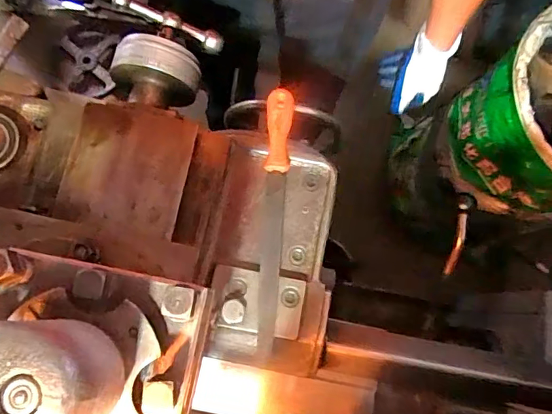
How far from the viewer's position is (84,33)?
1.520 metres

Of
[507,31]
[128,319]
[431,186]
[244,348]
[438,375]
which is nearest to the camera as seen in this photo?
[128,319]

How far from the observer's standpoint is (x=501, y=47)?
1540mm

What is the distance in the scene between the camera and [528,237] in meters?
1.245

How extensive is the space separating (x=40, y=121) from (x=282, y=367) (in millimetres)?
374

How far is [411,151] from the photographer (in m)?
1.388

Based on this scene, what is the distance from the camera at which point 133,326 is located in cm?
27.9

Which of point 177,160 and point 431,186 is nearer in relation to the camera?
point 177,160

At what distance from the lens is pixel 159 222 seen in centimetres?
47.3

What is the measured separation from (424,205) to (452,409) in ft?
2.552

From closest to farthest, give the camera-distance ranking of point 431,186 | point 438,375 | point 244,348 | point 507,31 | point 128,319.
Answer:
point 128,319, point 244,348, point 438,375, point 431,186, point 507,31

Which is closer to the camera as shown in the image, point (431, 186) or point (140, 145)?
point (140, 145)

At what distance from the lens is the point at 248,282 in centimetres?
49.1

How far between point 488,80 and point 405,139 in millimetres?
441

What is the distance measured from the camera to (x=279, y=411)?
0.511m

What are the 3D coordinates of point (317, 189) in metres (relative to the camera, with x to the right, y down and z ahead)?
(0.046, -0.019, 0.525)

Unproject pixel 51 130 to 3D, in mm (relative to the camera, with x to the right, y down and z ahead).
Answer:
(-246, -84, 509)

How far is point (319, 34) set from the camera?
2.366ft

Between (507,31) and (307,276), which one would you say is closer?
(307,276)

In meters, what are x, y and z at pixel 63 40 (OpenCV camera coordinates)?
(-0.686, -0.535, 1.495)

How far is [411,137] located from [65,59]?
1.128 m

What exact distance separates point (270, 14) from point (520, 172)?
2.099 ft

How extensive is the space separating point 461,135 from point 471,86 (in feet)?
0.400
